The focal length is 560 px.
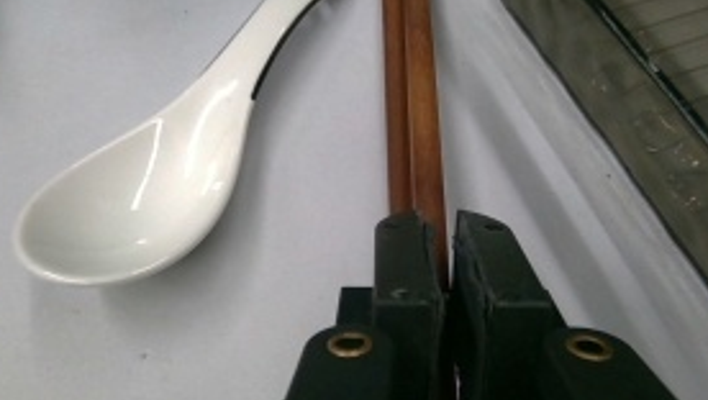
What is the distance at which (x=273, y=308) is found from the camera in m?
0.136

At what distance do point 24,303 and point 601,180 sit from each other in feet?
0.497

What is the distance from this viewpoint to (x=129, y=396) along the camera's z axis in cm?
12.8

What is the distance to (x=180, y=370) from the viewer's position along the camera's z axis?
130mm

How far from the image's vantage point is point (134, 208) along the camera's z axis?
0.141 metres

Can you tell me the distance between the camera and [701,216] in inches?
4.78

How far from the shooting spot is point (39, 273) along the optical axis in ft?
0.389

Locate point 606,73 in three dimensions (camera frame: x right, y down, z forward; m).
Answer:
(0.064, -0.032, 0.139)

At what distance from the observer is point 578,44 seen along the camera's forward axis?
147 mm

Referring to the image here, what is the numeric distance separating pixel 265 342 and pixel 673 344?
94mm

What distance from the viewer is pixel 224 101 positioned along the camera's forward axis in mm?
154

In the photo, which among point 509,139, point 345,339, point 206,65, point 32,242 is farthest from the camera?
point 206,65

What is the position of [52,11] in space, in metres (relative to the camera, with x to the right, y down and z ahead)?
(-0.104, -0.065, 0.199)

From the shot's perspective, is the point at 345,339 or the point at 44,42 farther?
the point at 44,42

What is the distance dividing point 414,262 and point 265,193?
81 millimetres

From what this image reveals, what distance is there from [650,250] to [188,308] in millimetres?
115

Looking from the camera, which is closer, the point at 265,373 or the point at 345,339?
the point at 345,339

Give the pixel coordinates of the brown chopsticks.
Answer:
(414,101)
